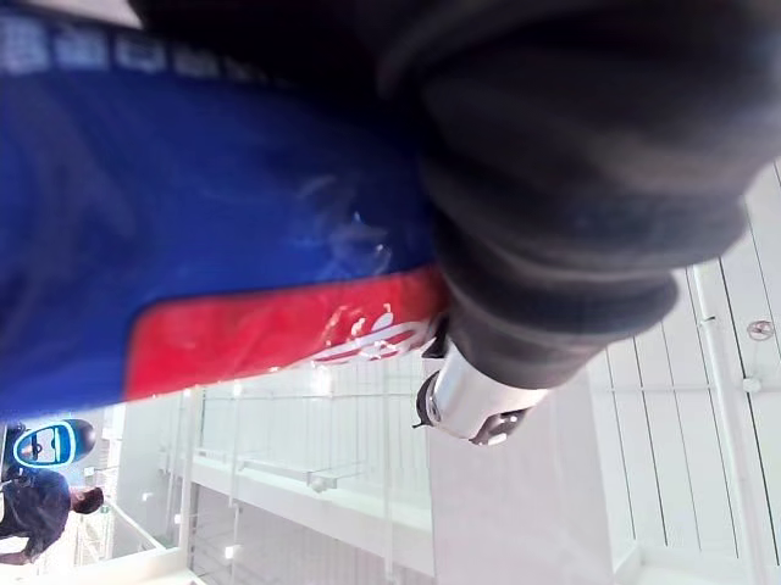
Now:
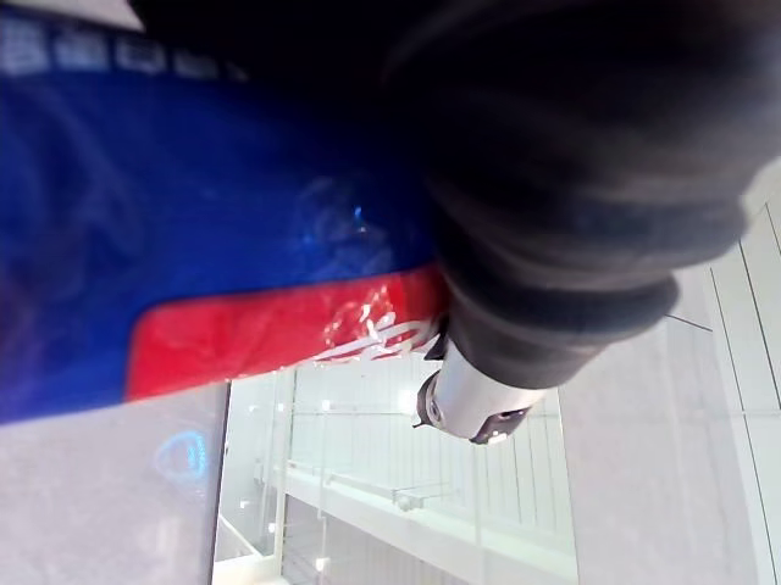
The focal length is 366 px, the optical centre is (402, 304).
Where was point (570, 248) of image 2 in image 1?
on the gripper
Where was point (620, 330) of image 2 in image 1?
on the gripper
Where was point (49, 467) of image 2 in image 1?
out of view
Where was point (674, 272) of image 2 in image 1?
on the gripper
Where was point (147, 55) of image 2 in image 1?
on the gripper
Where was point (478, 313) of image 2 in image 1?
on the gripper
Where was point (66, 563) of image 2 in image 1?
out of view
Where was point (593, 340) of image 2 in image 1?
on the gripper
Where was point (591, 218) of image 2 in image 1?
on the gripper
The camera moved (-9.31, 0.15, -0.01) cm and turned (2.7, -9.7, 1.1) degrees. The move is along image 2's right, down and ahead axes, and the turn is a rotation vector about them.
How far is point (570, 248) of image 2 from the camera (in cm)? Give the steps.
Same point in image 1: it moves with the camera, so can't triangulate
Estimated depth ≈ 6.4 cm
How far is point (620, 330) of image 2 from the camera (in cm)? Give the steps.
Same point in image 1: it moves with the camera, so can't triangulate
Estimated depth ≈ 7.6 cm
